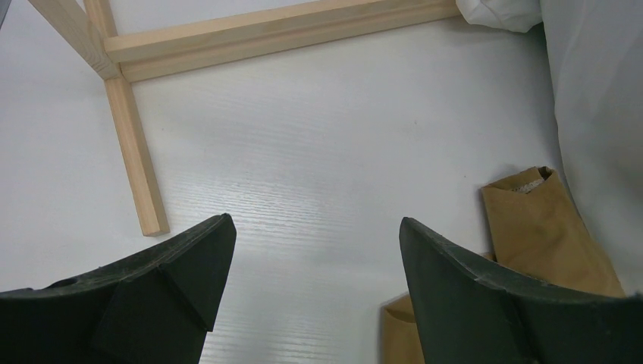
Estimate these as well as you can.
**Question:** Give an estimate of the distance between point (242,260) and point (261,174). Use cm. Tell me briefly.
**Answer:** Straight line: 7.1 centimeters.

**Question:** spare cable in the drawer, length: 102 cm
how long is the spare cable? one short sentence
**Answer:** The spare cable is 102 cm long.

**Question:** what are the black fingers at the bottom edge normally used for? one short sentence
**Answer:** They're used to grip and pick up objects.

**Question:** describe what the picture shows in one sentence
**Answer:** Two black gripper fingers reach over a pale flat surface with a light wooden frame at the top left, brown paper-like items at the lower right and white sheet-like material along the right side.

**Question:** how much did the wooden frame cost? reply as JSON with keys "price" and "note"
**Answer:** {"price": null, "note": "can't tell the price of the wooden frame from a photo"}

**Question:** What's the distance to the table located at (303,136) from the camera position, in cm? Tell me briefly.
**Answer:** 28.9 centimeters or so.

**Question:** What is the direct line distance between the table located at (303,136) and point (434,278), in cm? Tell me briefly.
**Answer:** Just about 21.0 centimeters.

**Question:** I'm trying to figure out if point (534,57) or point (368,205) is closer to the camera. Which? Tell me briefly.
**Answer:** The nearer one is point (368,205).

